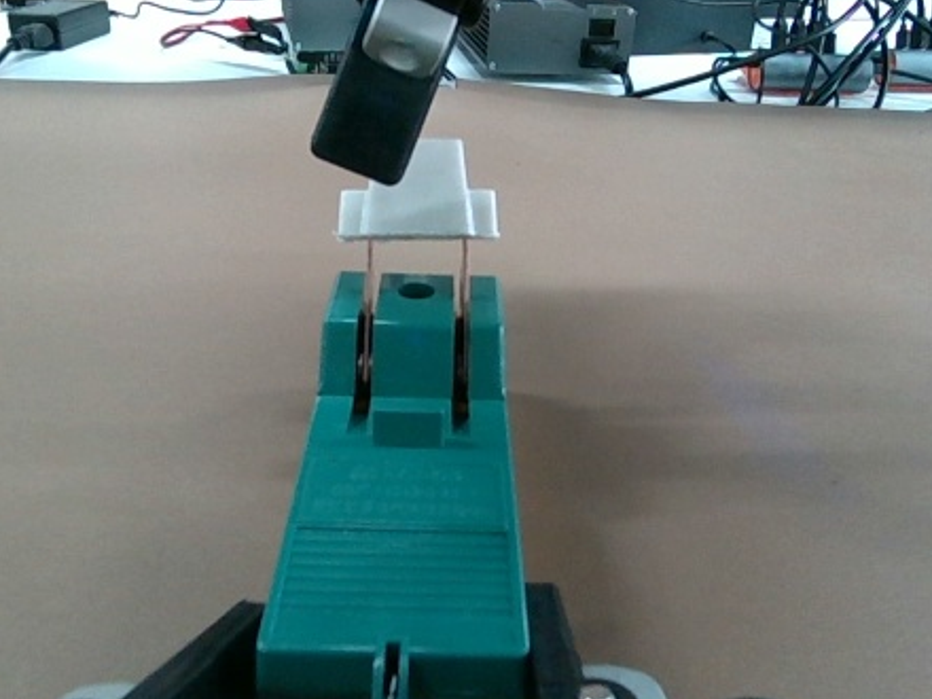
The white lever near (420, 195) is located 100 mm from the end effector's fingertips.
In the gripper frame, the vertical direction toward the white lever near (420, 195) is up.
